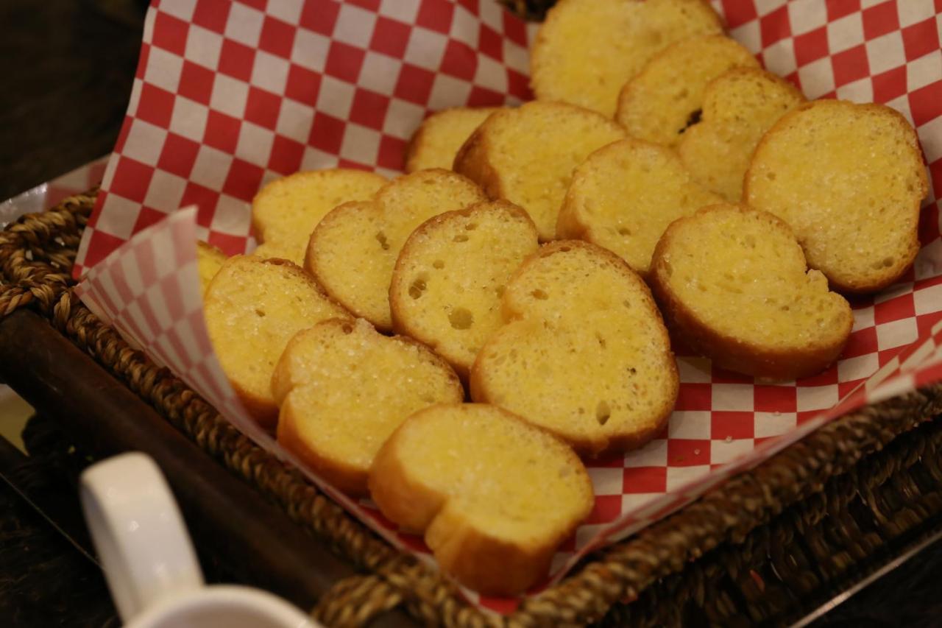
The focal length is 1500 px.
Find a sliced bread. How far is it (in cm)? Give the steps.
Location: (483, 492)
Edges: (384, 445), (569, 534)
Span in the image = sqrt((569 - 384)^2 + (534 - 445)^2) = 205 px
True span ≈ 6.7 cm
Depth = focal length * true span / span in the image = 1500 * 6.7 / 205 = 49.0 cm
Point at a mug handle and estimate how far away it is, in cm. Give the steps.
Location: (137, 533)
Edges: (112, 457), (159, 597)
Span in the image = sqrt((159 - 112)^2 + (597 - 457)^2) = 148 px
True span ≈ 3.9 cm
Depth = focal length * true span / span in the image = 1500 * 3.9 / 148 = 39.5 cm
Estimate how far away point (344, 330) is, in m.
0.548
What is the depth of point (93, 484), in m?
0.402
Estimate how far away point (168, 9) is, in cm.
63.6
